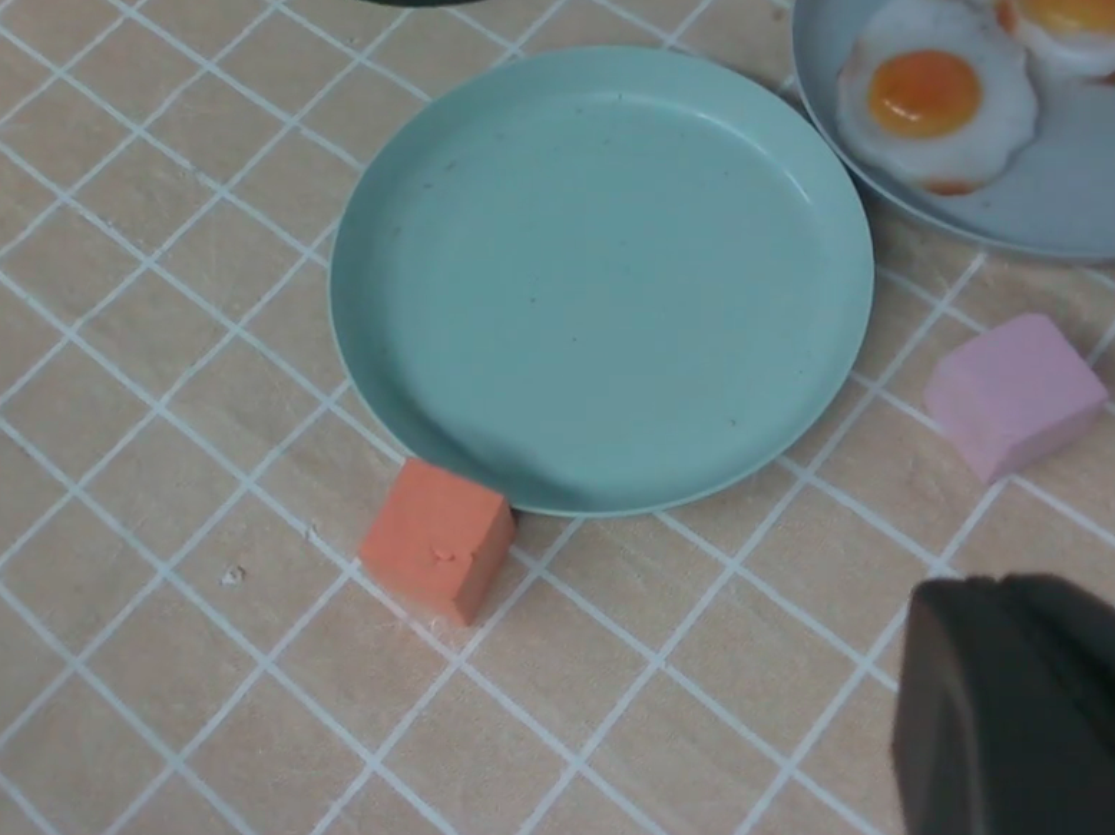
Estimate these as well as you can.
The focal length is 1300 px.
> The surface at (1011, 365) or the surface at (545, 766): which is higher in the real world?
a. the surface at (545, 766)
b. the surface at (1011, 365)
b
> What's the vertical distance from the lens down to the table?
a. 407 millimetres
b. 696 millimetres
a
